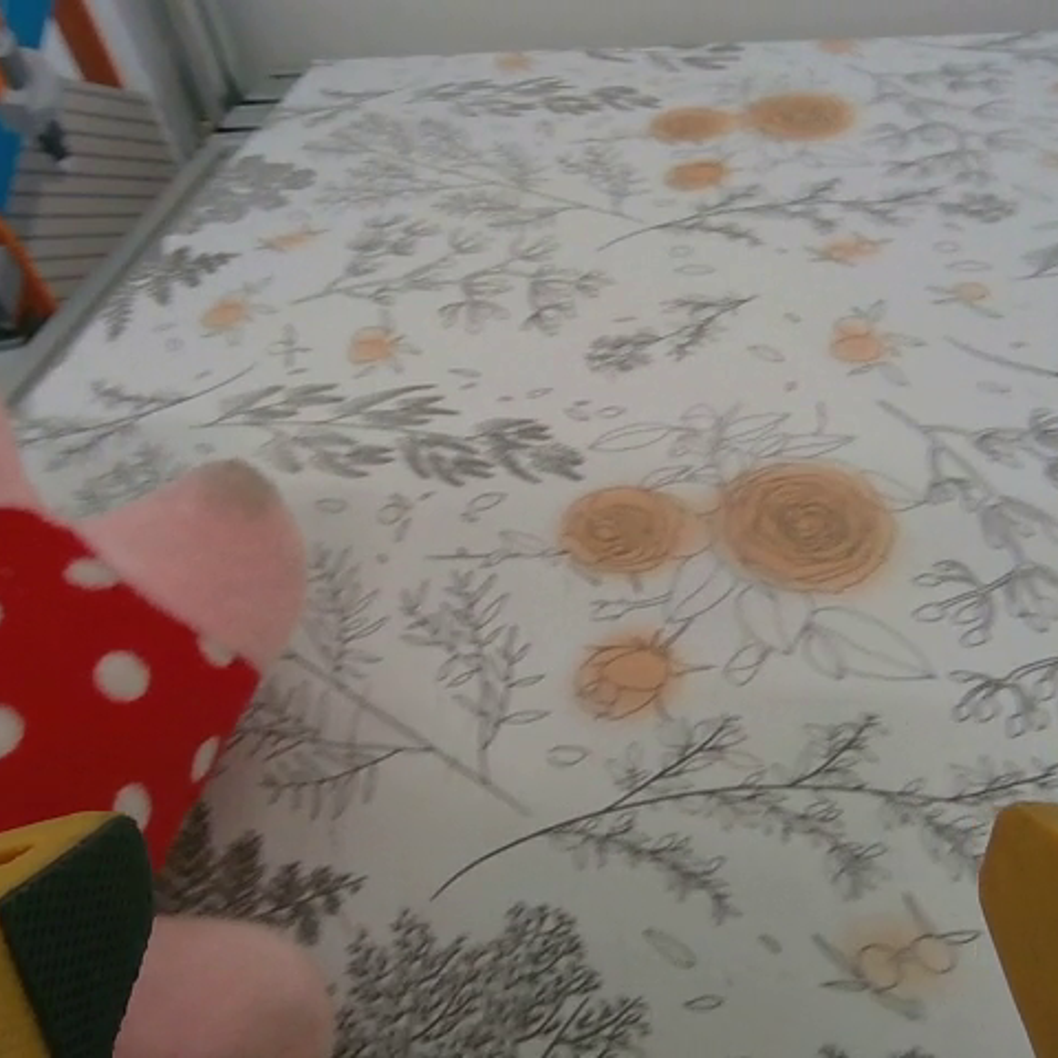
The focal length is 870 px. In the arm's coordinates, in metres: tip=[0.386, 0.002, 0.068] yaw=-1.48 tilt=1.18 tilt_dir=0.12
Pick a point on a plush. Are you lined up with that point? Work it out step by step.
Plush: pixel (25, 662)
Spot straight below the gripper: (596, 1003)
Gap right in the picture ≈ -0.081 m
Gap up in the picture ≈ 0.035 m
Picture right, in the arm's axes = (cos(yaw), sin(yaw)) = (cos(-1.48), sin(-1.48)) = (0.091, -0.996)
Picture up, in the arm's axes = (-sin(yaw), cos(yaw)) = (0.996, 0.091)
Move = gap right × picture right + gap up × picture up = -0.081 × (0.091, -0.996) + 0.035 × (0.996, 0.091) = (0.027, 0.084) m
New position = tip + move = (0.386, 0.002) + (0.027, 0.084) = (0.413, 0.086) m
Length of the move = √(0.027² + 0.084²) = 0.088 m
Lined up (within 0.02 m)? 0.088 ≥ 0.02, so no
